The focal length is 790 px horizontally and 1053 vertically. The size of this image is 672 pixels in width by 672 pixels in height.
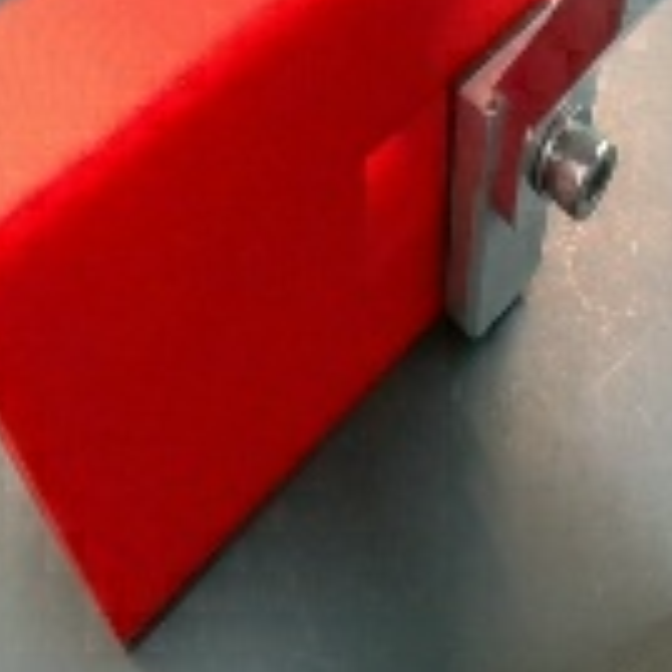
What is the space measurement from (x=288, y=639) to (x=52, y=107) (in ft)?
0.217

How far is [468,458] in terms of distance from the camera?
0.132 meters

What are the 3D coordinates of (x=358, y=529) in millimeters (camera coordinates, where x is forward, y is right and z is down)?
(127, 4, 24)

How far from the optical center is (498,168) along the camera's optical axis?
126 millimetres

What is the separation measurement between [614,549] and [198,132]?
0.270ft

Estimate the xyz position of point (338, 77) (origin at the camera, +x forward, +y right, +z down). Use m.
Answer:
(0.103, 0.000, -0.025)

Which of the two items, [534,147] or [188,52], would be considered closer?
[188,52]

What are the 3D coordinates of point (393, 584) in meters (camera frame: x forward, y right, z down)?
(0.122, 0.009, 0.029)

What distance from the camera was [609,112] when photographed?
0.170 meters

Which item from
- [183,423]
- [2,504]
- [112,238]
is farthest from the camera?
[2,504]

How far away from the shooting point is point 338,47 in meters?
0.101

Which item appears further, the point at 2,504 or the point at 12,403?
the point at 2,504

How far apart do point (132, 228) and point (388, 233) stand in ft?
0.157

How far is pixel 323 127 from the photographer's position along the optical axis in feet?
0.344

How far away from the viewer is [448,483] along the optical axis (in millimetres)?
130

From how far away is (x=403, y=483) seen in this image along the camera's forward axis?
0.130 meters

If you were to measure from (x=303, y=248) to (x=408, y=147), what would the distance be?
2.2 centimetres

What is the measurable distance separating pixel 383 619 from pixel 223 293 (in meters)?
0.046

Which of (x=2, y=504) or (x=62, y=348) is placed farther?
(x=2, y=504)

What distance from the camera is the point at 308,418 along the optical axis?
0.128m

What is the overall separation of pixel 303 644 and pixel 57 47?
0.232 feet

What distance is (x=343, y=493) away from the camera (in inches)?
5.11

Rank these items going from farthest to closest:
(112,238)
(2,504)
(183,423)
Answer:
(2,504), (183,423), (112,238)
